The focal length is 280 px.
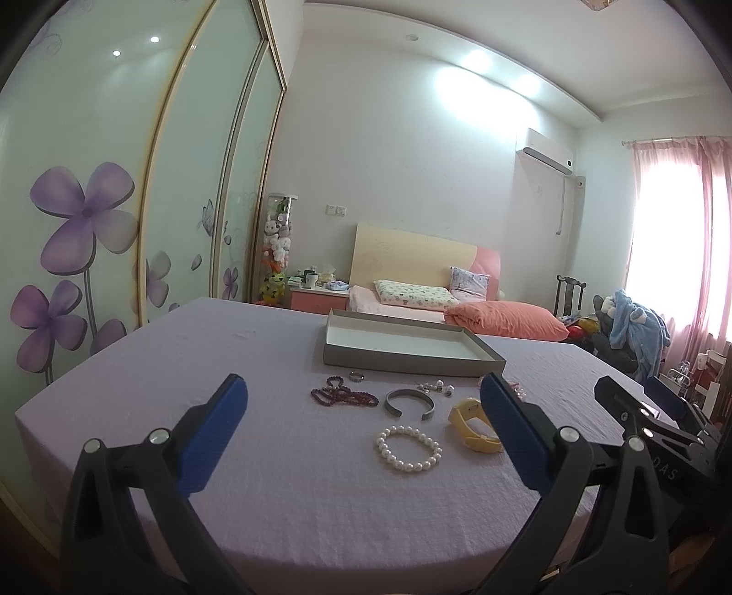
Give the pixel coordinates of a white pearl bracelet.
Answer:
[408,447]

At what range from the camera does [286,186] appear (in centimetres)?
229.2

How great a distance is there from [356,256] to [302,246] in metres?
0.492

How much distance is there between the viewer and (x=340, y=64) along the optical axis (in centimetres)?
205.3

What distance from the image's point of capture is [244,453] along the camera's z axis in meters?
0.218

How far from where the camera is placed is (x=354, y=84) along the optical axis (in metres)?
2.129

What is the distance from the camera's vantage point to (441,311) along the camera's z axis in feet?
7.085

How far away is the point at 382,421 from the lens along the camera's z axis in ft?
1.026

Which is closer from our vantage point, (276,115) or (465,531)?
(465,531)

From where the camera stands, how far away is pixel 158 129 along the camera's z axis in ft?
2.035

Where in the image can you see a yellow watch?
(471, 424)

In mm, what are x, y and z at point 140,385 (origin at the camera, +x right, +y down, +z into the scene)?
(-283, 109, 257)

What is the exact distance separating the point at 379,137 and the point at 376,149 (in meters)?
0.128

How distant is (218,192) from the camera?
4.586 feet

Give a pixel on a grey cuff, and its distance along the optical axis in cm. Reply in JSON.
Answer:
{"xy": [408, 402], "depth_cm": 36.1}

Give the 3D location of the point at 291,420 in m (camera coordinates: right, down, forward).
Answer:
(-0.082, 0.135, 0.285)

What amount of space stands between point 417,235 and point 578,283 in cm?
182.1

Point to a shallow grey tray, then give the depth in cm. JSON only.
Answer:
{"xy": [403, 358], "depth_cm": 43.9}

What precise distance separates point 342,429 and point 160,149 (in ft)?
3.633

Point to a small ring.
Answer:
[356, 376]

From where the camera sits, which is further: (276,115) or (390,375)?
(276,115)
